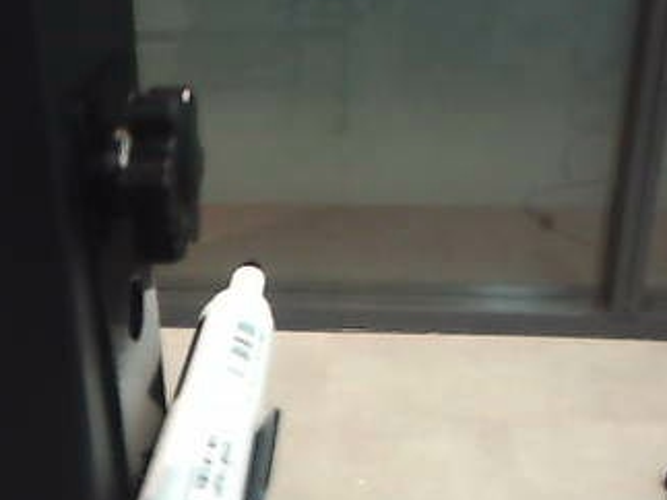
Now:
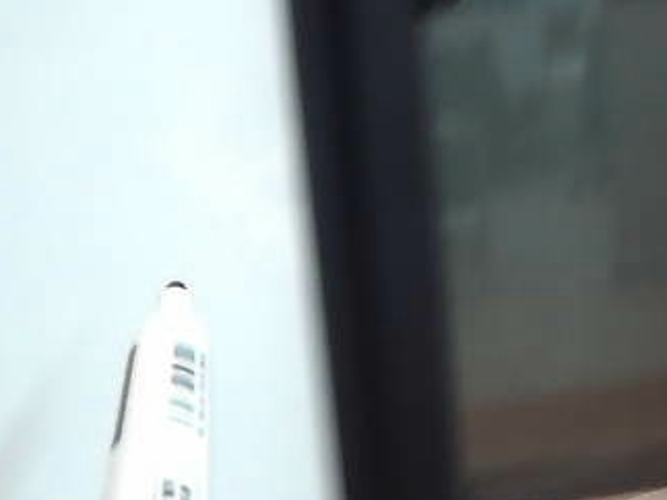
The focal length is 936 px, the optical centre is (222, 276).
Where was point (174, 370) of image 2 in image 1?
moved
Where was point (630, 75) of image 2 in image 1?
out of view
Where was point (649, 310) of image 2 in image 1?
out of view
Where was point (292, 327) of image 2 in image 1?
out of view
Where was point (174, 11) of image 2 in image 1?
out of view
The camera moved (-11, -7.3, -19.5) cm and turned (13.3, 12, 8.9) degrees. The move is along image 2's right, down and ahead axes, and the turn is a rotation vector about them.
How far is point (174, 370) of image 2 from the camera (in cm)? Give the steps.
Match in image 1: it moved, so can't triangulate
Depth by eye ≈ 14.3 cm
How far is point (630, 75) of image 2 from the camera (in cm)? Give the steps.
Match in image 1: out of view, so can't triangulate
Depth by eye ≈ 241.5 cm
